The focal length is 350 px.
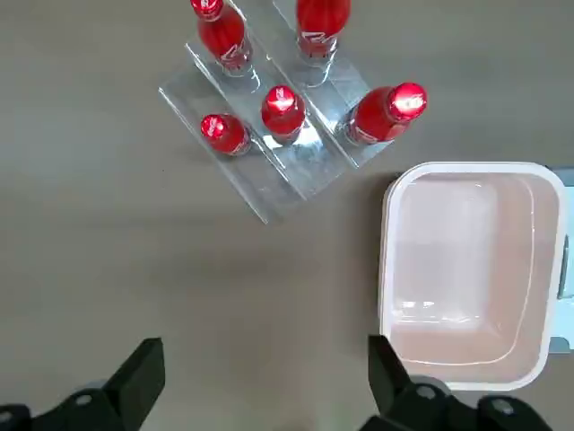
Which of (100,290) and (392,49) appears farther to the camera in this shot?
(100,290)

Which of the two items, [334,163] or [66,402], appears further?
[334,163]

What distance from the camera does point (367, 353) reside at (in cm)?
64.9

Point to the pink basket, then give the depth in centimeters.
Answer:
(391, 260), 48.2 centimeters

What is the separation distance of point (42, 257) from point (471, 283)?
2.570ft

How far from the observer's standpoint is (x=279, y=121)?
1.154ft

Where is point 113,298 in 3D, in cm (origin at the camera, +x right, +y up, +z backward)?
(-32.7, -15.3, -64.7)

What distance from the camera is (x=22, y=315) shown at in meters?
0.656

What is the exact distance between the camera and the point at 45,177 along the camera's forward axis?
0.612 m

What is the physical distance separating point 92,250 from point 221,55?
44.0 cm

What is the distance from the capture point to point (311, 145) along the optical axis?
1.920 feet

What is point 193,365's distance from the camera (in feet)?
2.182

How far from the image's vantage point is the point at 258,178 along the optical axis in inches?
23.78

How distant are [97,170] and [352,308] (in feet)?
1.702

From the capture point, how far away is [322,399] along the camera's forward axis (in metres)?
0.668

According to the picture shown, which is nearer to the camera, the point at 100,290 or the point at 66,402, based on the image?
the point at 66,402

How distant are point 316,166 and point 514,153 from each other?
1.099 feet

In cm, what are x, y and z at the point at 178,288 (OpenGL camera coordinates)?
(-20.2, -13.2, -64.0)
